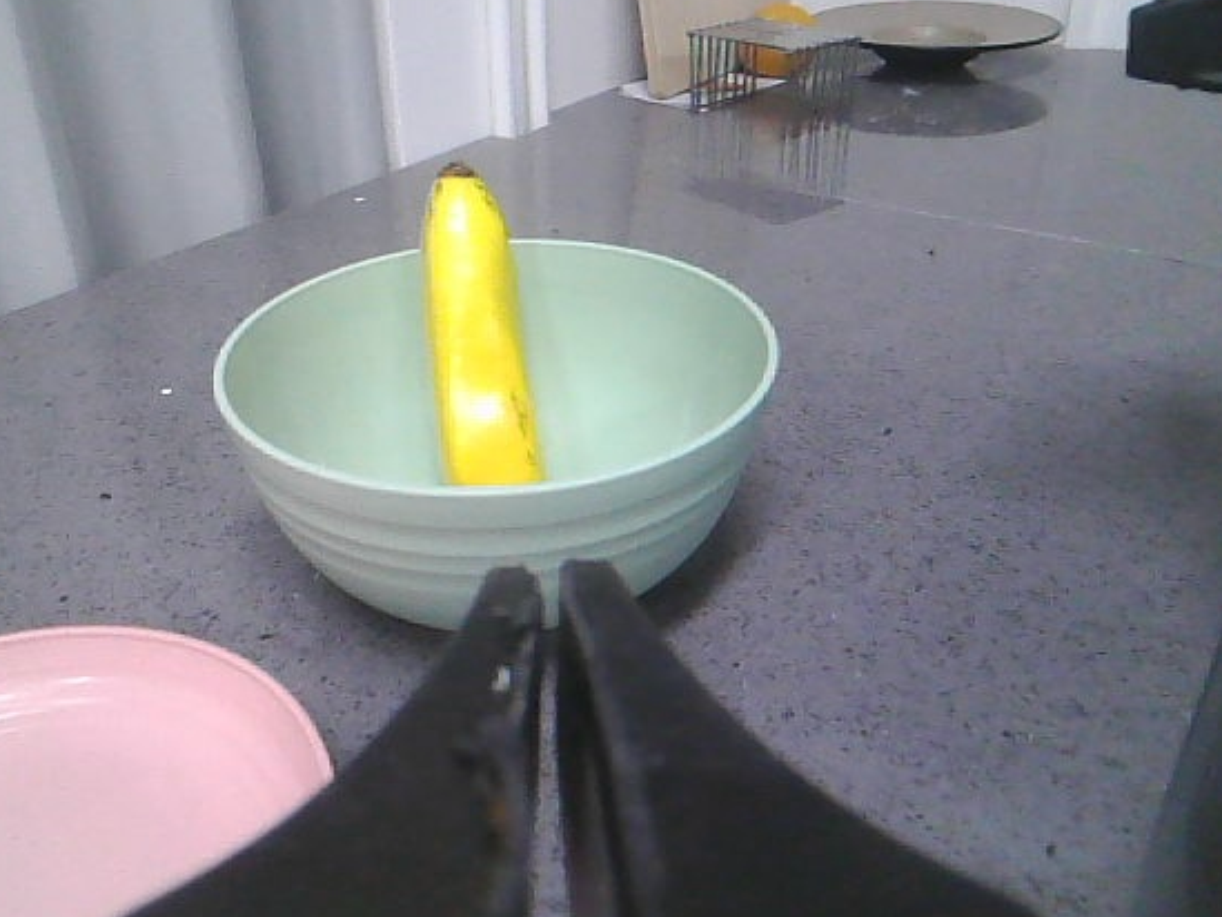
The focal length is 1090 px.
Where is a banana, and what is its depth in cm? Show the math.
Position in the image: (475, 339)
Endpoints: (428, 331), (521, 320)
Size in the image = √((521 − 428)² + (331 − 320)²) = 94 px
Physical size ≈ 3.8 cm
Distance from the camera = focal length × physical size / size in the image = 1090 × 3.8 / 94 = 44.1 cm
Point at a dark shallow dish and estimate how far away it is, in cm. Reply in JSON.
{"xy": [938, 32], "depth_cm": 111.3}
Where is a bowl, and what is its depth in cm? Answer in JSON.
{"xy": [642, 395], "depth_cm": 45.9}
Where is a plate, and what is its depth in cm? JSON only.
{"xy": [38, 793], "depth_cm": 32.4}
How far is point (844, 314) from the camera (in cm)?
61.6
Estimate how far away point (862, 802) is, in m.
0.323
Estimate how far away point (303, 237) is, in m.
0.727
